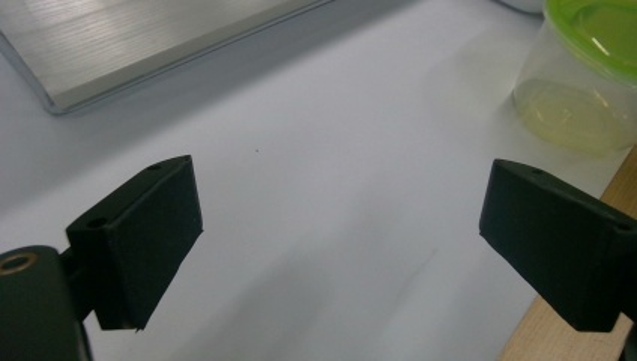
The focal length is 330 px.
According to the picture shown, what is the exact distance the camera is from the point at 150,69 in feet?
0.659

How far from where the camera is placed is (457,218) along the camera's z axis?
16.8 centimetres

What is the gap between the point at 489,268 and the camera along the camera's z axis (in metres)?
0.153

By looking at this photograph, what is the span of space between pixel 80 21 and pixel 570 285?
283mm

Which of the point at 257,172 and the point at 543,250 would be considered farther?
the point at 257,172

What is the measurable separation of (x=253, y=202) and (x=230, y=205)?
1.1 cm

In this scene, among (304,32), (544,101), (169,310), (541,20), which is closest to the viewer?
(169,310)

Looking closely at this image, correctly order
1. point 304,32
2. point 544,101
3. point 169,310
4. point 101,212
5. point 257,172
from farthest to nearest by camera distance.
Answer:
point 304,32, point 544,101, point 257,172, point 169,310, point 101,212

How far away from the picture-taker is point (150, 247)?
74 millimetres

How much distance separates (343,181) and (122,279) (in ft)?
0.405

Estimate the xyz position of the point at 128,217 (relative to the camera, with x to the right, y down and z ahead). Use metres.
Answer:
(-0.039, 0.008, 0.067)

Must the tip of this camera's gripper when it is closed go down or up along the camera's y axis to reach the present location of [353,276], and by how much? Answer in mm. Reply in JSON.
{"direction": "down", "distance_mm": 40}

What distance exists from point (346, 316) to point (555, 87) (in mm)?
175

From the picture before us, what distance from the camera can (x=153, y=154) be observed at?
0.174 m

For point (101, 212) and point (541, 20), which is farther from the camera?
point (541, 20)

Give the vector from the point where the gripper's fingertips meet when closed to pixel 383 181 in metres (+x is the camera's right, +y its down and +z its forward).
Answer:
(0.026, -0.002, 0.066)

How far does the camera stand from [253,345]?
126 mm

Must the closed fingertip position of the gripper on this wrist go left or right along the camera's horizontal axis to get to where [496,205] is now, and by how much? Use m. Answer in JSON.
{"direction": "right", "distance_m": 0.040}

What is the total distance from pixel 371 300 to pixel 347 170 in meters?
0.069

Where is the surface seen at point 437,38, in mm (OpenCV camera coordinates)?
(98, -117, 267)

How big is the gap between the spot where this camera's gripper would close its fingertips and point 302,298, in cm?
5.7

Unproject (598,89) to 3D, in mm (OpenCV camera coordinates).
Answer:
(146, -48, 168)

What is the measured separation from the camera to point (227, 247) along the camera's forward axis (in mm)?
148

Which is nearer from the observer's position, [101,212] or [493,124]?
[101,212]

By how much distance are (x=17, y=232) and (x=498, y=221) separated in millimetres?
191

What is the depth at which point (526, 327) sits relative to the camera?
141 millimetres

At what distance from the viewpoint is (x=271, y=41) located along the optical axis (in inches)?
9.55
